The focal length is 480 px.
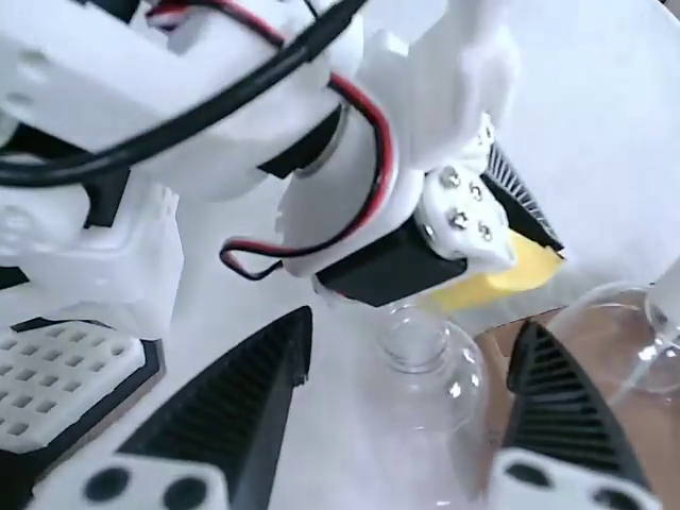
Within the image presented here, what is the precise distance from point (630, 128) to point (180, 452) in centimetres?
38.2

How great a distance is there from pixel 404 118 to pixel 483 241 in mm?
35

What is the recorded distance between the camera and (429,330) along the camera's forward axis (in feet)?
0.79

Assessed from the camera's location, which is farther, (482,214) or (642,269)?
(642,269)

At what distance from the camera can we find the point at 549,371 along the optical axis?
0.10 metres

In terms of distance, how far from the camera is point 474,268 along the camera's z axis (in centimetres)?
11.9

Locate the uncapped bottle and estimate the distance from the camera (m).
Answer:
(425, 367), 0.233 m

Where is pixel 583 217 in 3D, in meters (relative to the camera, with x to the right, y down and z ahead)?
(0.147, -0.024, 0.302)

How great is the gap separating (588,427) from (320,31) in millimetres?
84

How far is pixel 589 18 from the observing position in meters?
0.42

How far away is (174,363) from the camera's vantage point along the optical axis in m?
0.21

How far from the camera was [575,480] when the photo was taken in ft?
0.24

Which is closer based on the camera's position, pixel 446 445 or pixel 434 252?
pixel 434 252

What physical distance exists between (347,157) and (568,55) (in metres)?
0.35

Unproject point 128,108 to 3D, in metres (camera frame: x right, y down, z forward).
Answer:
(-0.040, -0.027, 0.087)

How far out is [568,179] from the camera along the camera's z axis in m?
0.32

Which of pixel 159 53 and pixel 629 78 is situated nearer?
pixel 159 53

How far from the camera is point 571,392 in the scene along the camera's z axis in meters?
0.10
